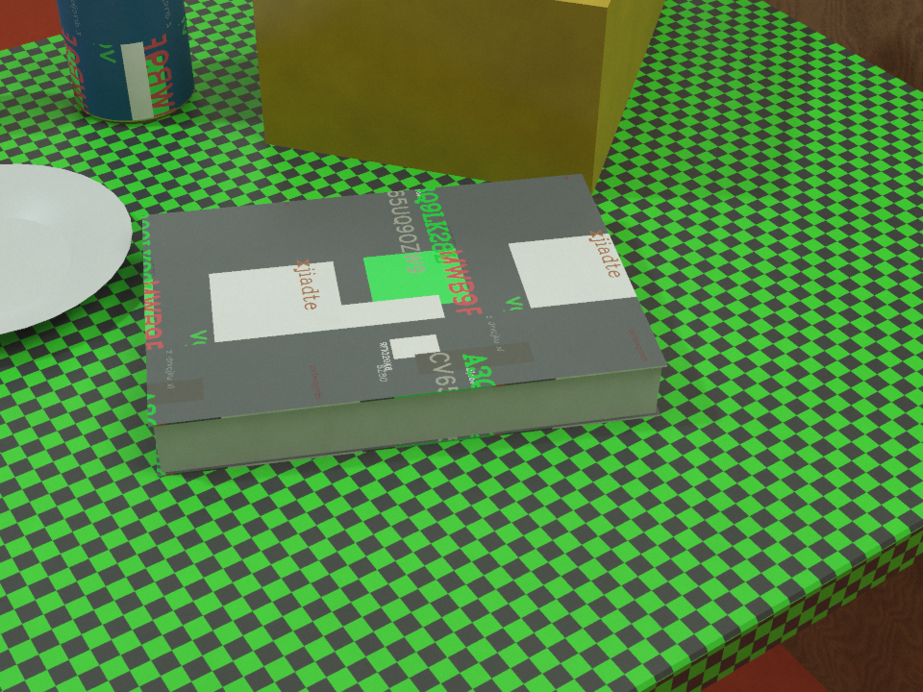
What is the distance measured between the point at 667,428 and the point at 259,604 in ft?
0.692

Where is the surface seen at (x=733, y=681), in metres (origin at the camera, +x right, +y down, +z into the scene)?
(0.295, 0.364, 1.546)

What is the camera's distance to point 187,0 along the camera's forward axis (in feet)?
3.271

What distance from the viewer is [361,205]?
0.754 meters

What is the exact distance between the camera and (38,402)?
0.683 meters

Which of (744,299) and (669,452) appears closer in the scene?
(669,452)

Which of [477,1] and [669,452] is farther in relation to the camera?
[477,1]

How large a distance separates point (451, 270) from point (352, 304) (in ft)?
0.181

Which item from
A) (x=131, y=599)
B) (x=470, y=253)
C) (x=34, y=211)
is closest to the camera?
(x=131, y=599)

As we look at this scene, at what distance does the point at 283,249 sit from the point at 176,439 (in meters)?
0.132

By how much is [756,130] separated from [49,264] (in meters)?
0.427

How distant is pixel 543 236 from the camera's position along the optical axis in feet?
2.411

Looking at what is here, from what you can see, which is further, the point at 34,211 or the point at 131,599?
the point at 34,211

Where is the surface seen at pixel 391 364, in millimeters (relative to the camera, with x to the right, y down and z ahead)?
(-32, 9, 657)

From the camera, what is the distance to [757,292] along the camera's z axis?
2.474ft

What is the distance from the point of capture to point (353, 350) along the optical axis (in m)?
0.665

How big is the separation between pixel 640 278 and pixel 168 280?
0.812 ft

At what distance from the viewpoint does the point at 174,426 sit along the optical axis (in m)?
0.630

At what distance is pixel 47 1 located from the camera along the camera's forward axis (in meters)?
2.720

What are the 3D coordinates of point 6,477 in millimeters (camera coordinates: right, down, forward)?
(-206, 59, 645)

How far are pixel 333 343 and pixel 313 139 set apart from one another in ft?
0.712

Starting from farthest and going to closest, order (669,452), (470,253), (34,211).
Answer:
(34,211)
(470,253)
(669,452)

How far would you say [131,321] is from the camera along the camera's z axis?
729mm
